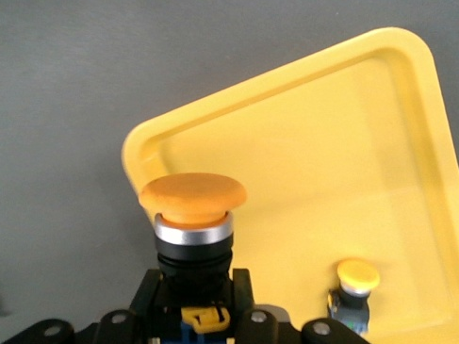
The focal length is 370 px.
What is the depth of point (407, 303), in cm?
37.8
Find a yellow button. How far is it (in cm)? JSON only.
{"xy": [358, 275], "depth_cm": 34.8}
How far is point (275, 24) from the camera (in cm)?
30.5
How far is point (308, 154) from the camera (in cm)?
33.6
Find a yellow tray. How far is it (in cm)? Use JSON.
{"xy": [336, 140], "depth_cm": 32.9}
